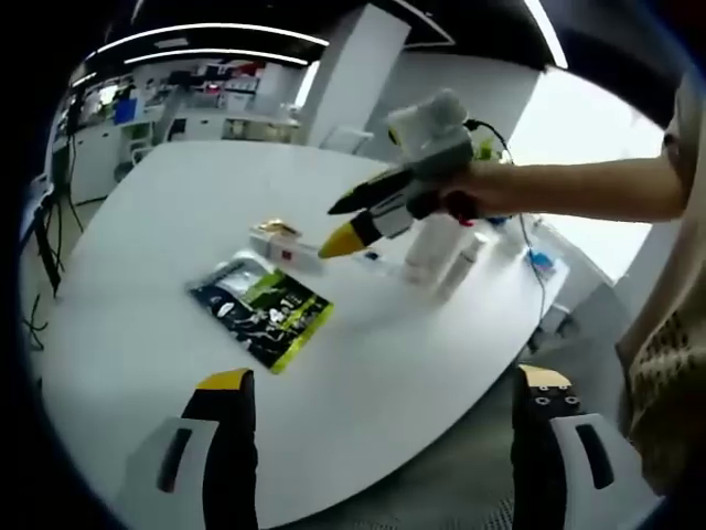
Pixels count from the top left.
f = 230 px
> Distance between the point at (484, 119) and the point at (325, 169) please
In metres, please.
2.39
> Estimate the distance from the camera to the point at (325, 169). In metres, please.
0.78
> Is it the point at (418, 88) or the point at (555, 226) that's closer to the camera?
point at (555, 226)
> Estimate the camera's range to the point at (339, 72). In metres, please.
1.88
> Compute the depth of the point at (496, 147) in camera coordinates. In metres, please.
2.08
